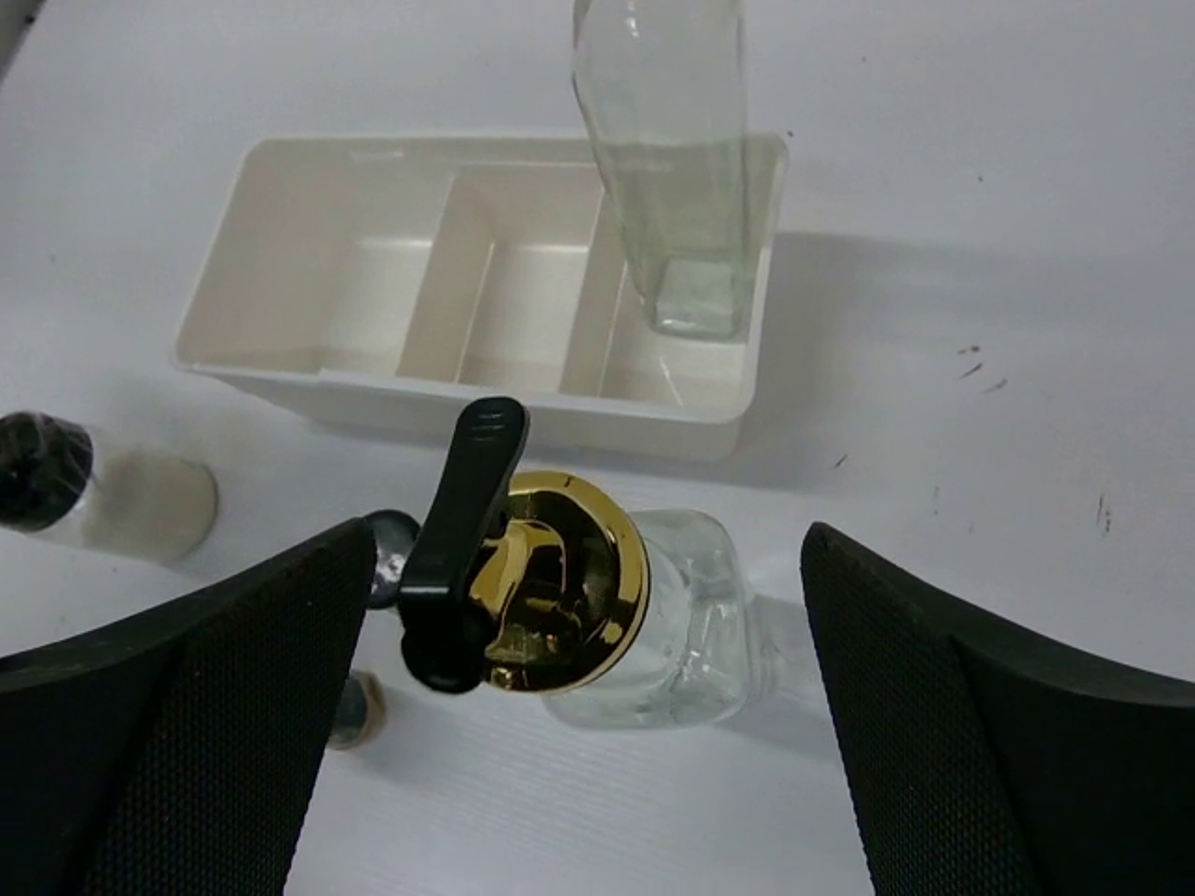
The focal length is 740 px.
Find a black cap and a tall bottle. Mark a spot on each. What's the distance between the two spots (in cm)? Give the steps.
Black cap: pixel (47, 452), depth ≈ 35.0 cm
Tall bottle: pixel (658, 64), depth ≈ 24.3 cm
Gap across the image ≈ 31.7 cm
Depth gap = 35.0 − 24.3 = 10.7 cm
Total distance = √(gap across the image² + depth gap²) = √(31.7² + 10.7²) = 33.5 cm
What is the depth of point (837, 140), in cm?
42.2
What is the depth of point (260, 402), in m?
0.46
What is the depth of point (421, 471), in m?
0.42
